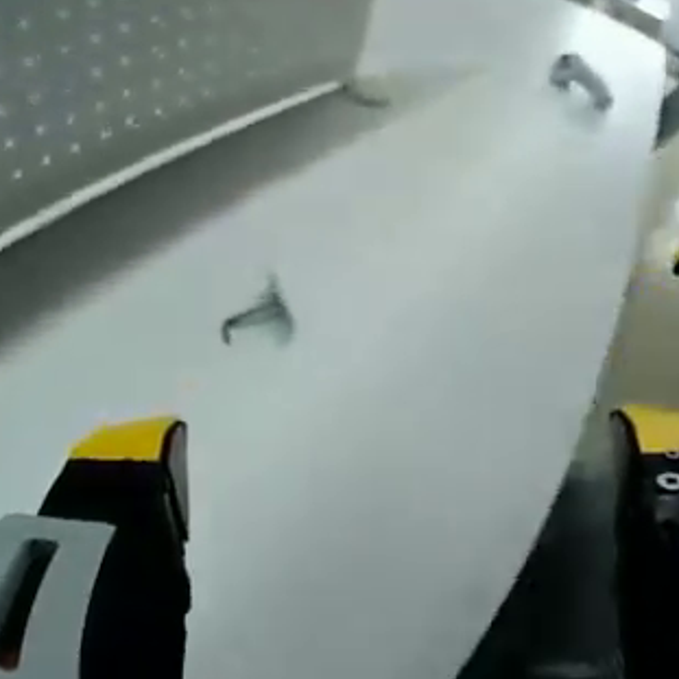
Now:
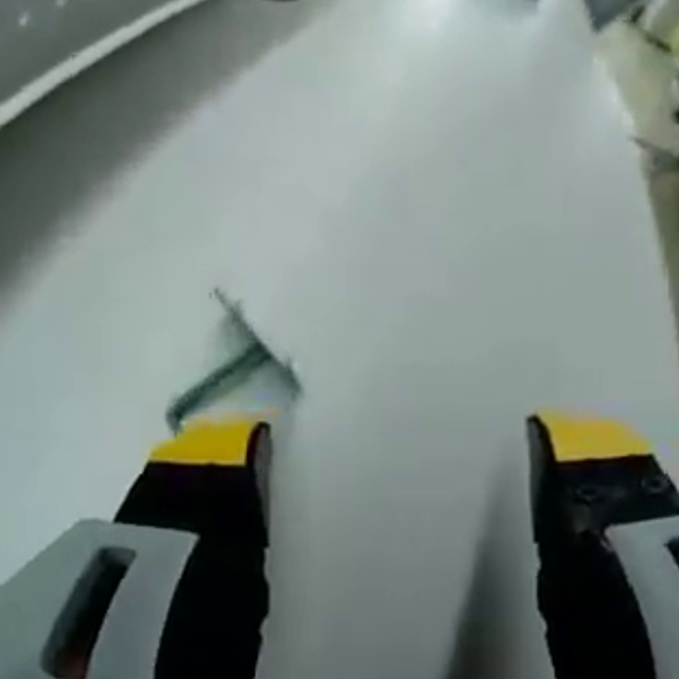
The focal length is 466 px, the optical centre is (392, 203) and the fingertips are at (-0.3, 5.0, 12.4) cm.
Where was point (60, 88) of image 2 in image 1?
[164, 166]
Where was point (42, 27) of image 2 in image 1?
[155, 115]
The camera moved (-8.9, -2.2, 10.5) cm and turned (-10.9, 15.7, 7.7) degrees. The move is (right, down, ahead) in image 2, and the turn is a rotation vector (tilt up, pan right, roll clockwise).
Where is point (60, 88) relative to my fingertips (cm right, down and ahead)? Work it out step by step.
In image 1: (164, 166)
Lens distortion: too large to triangulate
Estimated depth ≈ 20.6 cm
Right of the camera ≈ -18.6 cm
Down from the camera ≈ -6.5 cm
Offset = (right, down, depth) − fingertips = (-18.6, -6.5, 20.6) − (-0.3, 5.0, 12.4) = (-18.3, -11.5, 8.2) cm
Is that point where the fingertips would close? no
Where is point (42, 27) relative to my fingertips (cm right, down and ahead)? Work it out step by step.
In image 1: (155, 115)
Lens distortion: too large to triangulate
Estimated depth ≈ 17.7 cm
Right of the camera ≈ -18.1 cm
Down from the camera ≈ -9.1 cm
Offset = (right, down, depth) − fingertips = (-18.1, -9.1, 17.7) − (-0.3, 5.0, 12.4) = (-17.8, -14.1, 5.3) cm
Is that point where the fingertips would close? no
